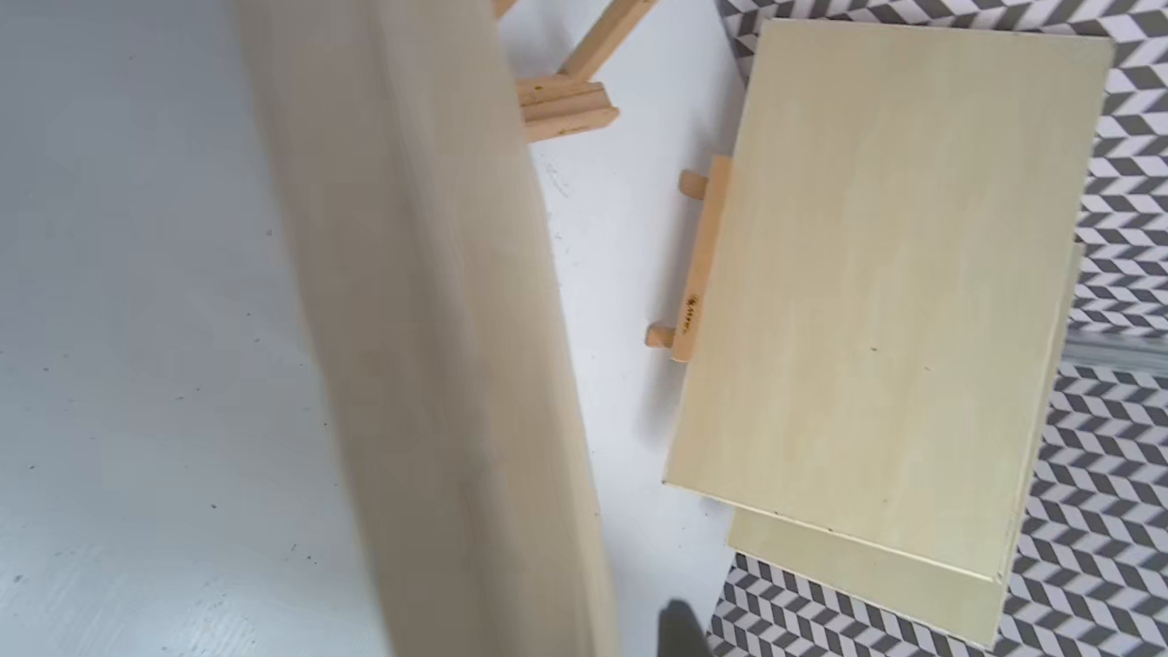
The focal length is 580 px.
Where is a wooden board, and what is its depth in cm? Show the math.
Position in the image: (862, 404)
Edges: (835, 535), (944, 29)
Apparent span = sqrt((944 - 835)^2 + (535 - 29)^2) = 518 px
Physical span ≈ 45.4 cm
Depth = focal length * physical span / apparent span = 580 * 45.4 / 518 = 50.8 cm
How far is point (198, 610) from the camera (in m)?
0.344
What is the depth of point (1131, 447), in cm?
76.7
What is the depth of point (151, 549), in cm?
32.3
